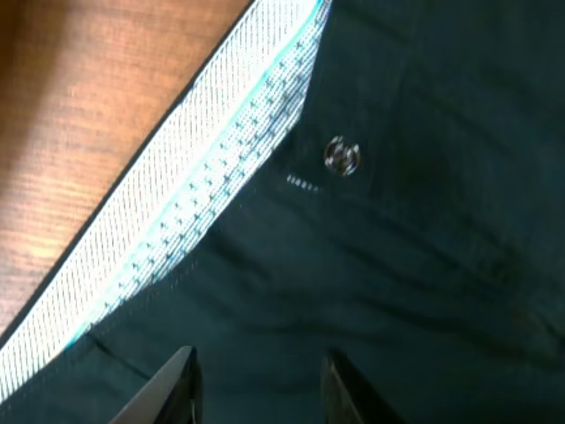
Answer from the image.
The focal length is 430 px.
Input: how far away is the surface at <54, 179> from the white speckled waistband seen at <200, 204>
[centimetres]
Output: approx. 5.7 centimetres
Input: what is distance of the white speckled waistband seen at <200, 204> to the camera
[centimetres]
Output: approx. 17.3 centimetres
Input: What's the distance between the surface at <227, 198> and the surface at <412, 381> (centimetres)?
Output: approx. 13.0 centimetres
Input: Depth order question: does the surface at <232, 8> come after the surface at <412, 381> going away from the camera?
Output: no
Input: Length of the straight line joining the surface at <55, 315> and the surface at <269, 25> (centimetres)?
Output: approx. 14.5 centimetres
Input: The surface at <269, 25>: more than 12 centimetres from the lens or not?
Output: yes
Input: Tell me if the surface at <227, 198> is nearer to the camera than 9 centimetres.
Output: no
